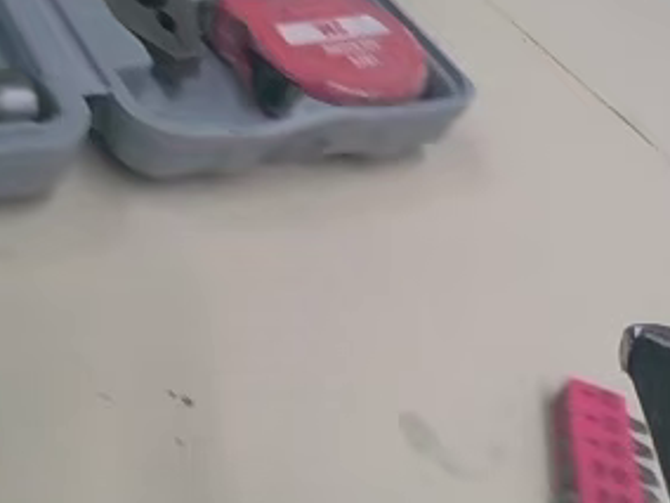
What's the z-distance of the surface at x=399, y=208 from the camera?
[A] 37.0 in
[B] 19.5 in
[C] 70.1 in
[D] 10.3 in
D
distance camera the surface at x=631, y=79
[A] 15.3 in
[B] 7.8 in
A
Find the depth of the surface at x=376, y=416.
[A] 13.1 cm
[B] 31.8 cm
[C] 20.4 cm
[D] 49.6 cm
C
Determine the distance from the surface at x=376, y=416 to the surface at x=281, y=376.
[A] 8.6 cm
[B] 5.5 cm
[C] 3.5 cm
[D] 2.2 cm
D
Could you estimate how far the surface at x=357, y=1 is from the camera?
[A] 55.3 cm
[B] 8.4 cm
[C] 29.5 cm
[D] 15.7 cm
C
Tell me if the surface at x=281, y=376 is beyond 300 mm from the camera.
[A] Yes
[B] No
B
